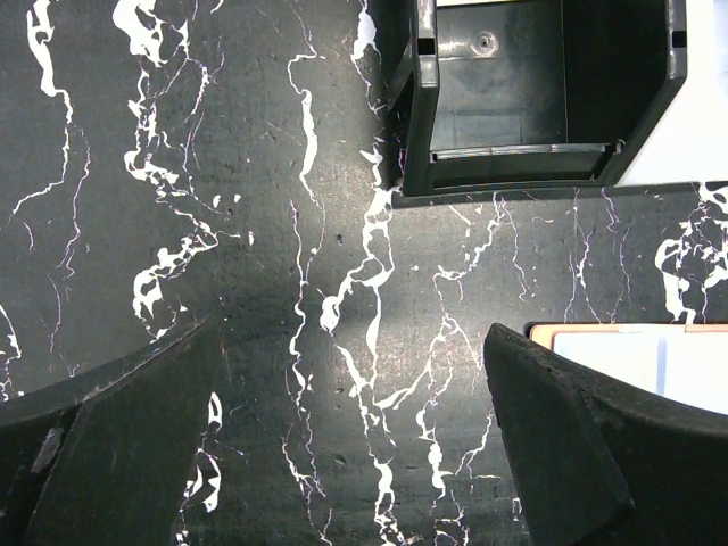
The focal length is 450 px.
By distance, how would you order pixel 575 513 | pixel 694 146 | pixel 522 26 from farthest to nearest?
pixel 522 26
pixel 694 146
pixel 575 513

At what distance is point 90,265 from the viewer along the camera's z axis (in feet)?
0.83

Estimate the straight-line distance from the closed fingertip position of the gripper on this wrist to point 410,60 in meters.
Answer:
0.12

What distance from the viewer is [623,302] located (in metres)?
0.28

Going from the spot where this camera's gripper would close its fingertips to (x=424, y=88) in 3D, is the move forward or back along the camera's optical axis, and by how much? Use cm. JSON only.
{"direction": "forward", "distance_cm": 3.2}

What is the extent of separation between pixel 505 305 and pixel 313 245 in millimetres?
123

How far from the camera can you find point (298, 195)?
259 millimetres

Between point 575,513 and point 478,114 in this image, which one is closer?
point 575,513

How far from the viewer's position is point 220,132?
0.831ft

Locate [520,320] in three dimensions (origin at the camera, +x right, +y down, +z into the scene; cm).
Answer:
(10.1, 2.7, 27.5)

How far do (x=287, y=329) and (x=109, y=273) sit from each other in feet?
0.35

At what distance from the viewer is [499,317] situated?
0.897 feet

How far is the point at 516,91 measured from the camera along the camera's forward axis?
261mm

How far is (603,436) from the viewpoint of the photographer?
0.256 feet

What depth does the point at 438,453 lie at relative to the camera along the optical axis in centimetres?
27.6

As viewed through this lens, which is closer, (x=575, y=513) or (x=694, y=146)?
(x=575, y=513)

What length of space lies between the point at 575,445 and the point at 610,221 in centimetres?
23.0

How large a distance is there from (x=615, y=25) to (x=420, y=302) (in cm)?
17.5

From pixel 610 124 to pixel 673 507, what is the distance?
21.8 cm

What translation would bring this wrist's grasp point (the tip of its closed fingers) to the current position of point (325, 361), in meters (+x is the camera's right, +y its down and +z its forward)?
(-0.016, 0.032, 0.117)

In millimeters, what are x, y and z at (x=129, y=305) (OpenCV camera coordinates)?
(-131, 17, 255)

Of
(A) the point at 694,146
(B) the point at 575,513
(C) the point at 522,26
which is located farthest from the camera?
(C) the point at 522,26

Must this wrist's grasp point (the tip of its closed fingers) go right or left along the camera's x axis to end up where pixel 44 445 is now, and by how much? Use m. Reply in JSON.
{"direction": "left", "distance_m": 0.046}

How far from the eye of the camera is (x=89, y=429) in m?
0.08

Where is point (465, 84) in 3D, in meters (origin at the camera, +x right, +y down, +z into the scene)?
(0.064, -0.112, 0.259)

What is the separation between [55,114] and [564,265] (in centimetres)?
31.0

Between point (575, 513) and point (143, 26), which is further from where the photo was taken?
point (143, 26)
